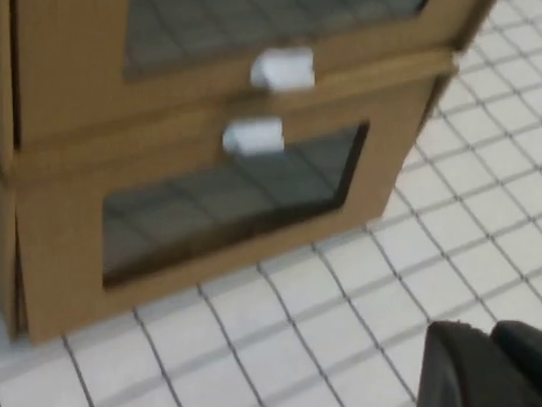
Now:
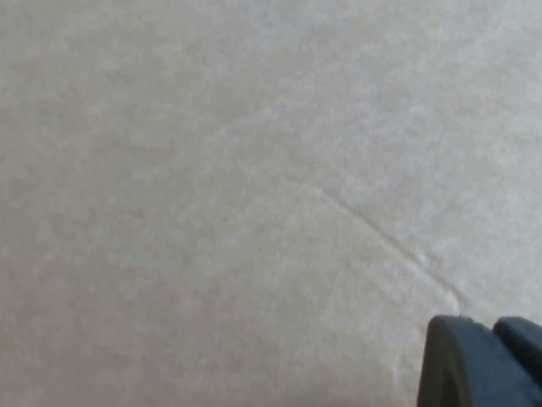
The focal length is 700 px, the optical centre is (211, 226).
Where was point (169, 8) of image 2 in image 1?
out of view
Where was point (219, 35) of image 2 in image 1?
out of view
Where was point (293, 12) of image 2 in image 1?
out of view
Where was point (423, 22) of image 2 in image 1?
out of view
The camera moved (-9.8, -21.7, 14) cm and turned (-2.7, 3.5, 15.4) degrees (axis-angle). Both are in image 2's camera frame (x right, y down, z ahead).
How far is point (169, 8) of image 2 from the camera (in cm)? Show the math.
In image 1: out of view, so can't triangulate
Depth ~ 19.9 cm
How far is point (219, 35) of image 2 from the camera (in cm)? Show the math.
In image 1: out of view, so can't triangulate
Depth ~ 19.3 cm
